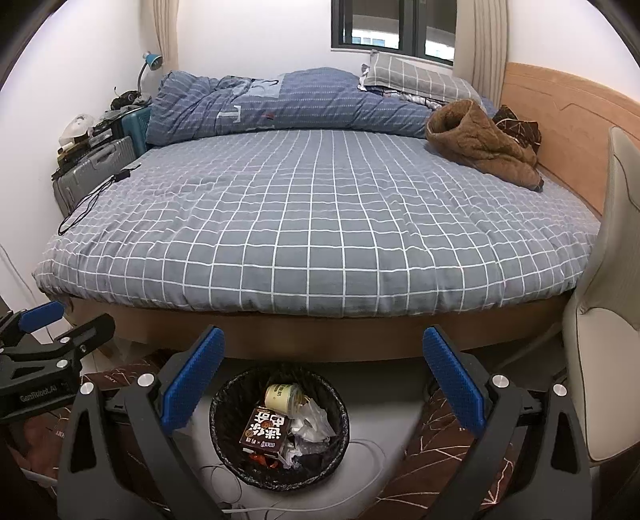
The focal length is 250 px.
the floor @ (383, 400) z-depth: 64 cm
pixel (145, 150) distance from lens: 94 cm
depth at the bed @ (320, 223): 40 cm
